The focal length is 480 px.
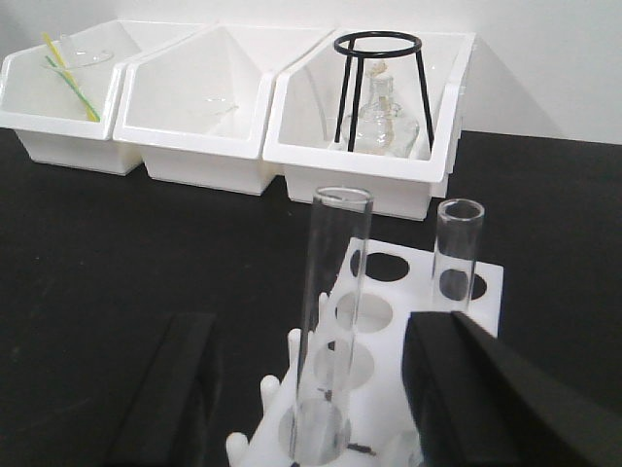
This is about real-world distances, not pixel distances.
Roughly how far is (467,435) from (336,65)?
506 millimetres

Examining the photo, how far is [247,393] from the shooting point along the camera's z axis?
28.4 centimetres

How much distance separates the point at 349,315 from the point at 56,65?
1.815 feet

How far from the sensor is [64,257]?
1.322ft

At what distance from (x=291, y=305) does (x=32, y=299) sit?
19.4 cm

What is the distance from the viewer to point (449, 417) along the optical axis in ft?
0.257

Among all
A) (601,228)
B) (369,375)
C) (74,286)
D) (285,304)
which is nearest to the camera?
(369,375)

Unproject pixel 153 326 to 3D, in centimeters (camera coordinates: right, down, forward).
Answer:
(-10.9, 7.4, 33.4)

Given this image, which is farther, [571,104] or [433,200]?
[571,104]

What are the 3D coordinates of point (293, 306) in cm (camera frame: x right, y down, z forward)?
(-1.3, 6.3, 34.4)

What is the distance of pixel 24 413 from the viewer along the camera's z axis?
0.919 ft

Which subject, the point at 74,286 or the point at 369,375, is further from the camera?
the point at 74,286

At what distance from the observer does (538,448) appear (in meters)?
0.068

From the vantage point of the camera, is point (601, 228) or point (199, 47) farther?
point (199, 47)

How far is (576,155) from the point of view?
52.4 cm

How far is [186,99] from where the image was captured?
54.8 centimetres

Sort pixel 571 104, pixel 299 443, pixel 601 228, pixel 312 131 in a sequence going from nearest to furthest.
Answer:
pixel 299 443 < pixel 601 228 < pixel 312 131 < pixel 571 104

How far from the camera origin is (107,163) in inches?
20.29

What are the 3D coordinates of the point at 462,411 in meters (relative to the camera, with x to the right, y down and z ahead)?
(0.025, 0.032, 0.080)

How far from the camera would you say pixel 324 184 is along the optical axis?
1.416 ft

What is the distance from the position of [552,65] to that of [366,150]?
9.20 inches

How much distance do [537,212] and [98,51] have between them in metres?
0.549

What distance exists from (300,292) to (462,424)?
0.282 meters
